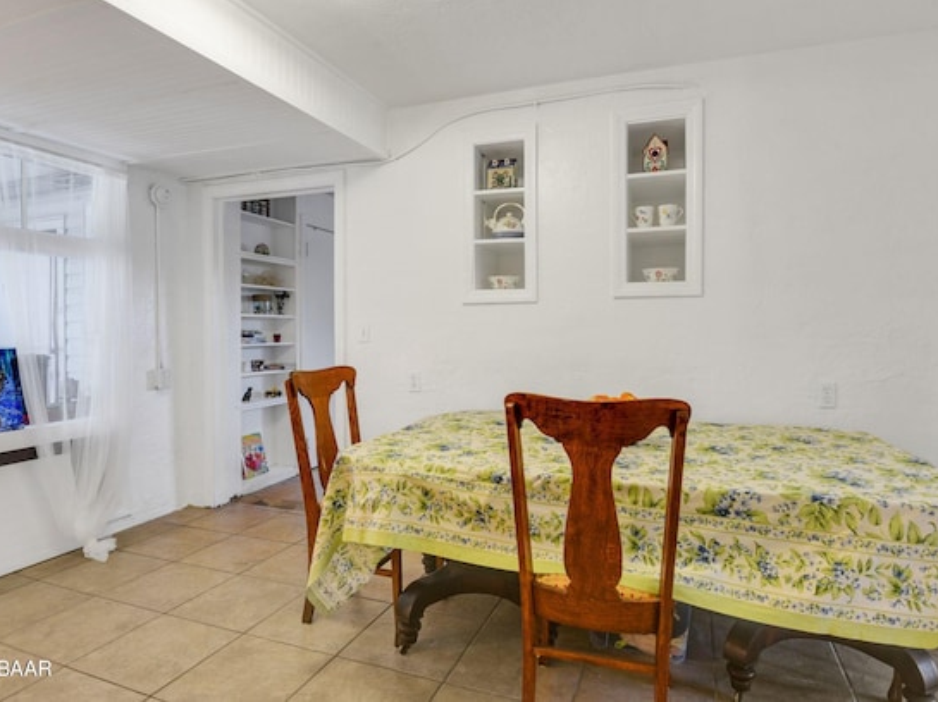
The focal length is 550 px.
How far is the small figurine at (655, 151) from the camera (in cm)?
278.1
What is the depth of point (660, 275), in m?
2.74
